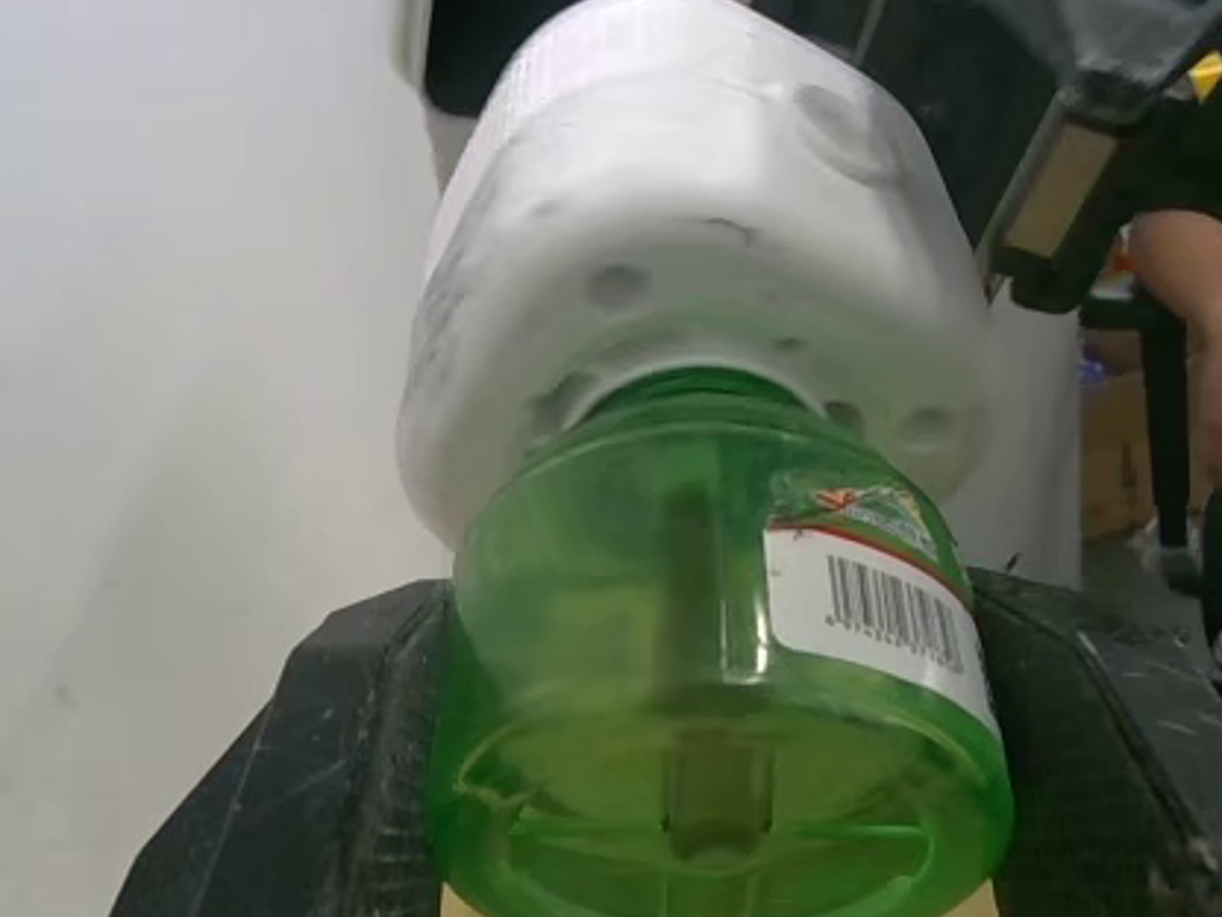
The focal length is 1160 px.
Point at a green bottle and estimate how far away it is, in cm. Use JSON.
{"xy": [718, 750], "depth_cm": 7.4}
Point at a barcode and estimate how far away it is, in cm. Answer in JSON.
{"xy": [876, 603], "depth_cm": 7.7}
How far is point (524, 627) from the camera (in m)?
0.079
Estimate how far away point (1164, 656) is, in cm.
7.6
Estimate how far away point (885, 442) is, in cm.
10.8
